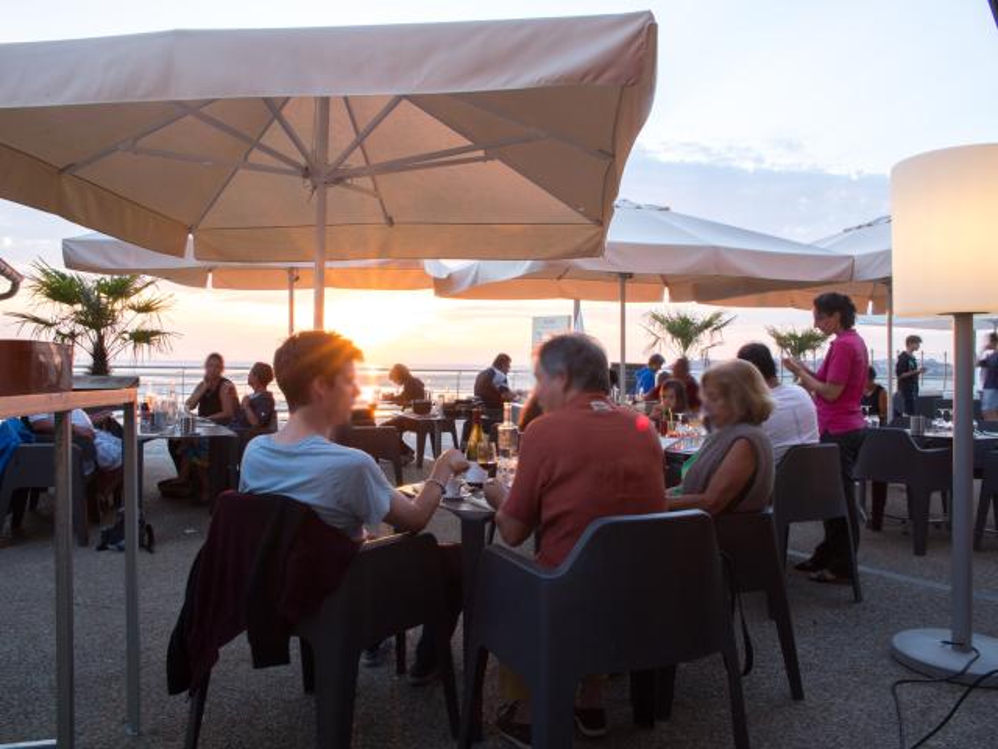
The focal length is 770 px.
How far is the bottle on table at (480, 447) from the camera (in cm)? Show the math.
Edges: (479, 408), (480, 487)
Actual span ≈ 29.0 cm
Span in the image = √((480 - 479)² + (487 - 408)²) = 79 px
Distance from the camera = focal length · actual span / span in the image = 770 · 29.0 / 79 = 282.7 cm
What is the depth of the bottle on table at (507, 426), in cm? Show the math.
Edges: (508, 402), (507, 457)
Actual span ≈ 23.3 cm
Span in the image = √((508 - 507)² + (457 - 402)²) = 55 px
Distance from the camera = focal length · actual span / span in the image = 770 · 23.3 / 55 = 326.2 cm
